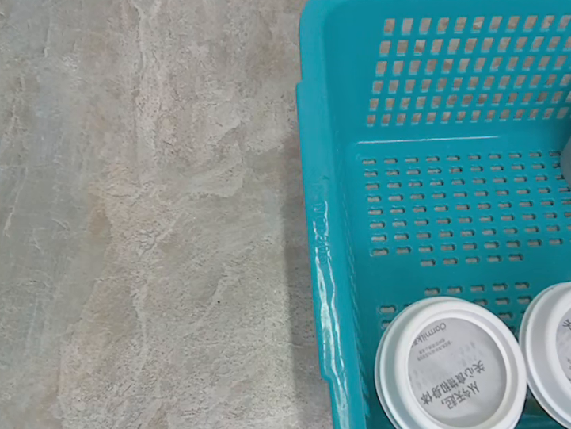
- depth from camera for the spot at (130, 165)
Measure in inches.
= 14.3
- depth from camera for the spot at (562, 143)
Measure in inches.
= 14.6
- depth from camera for the spot at (93, 172)
Measure in inches.
= 14.2
